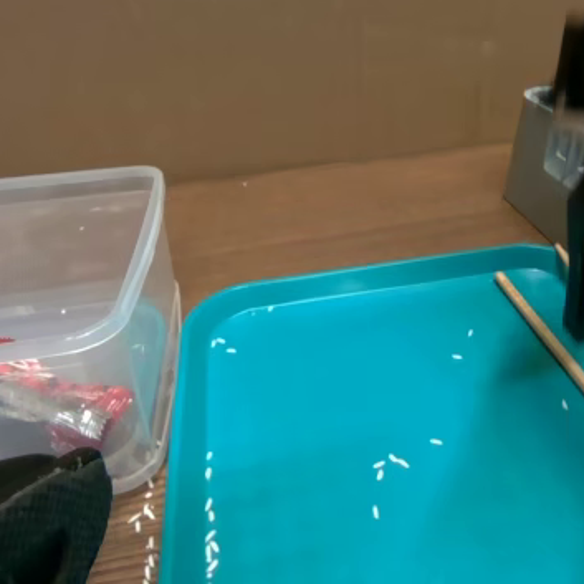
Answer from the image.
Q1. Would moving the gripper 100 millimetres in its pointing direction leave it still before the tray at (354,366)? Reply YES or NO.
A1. YES

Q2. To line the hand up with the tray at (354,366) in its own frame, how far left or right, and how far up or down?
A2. left: 8 millimetres, down: 123 millimetres

